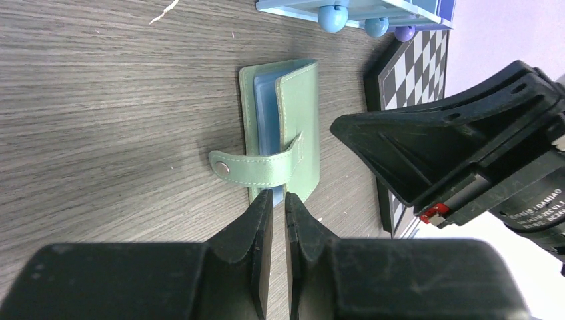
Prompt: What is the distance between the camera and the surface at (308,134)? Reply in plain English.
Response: The depth of the surface at (308,134) is 22.0 centimeters.

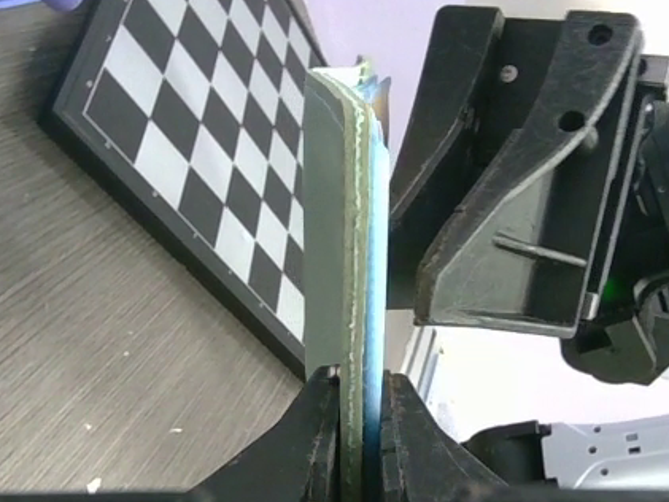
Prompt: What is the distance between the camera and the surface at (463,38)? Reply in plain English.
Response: The depth of the surface at (463,38) is 22.5 centimeters.

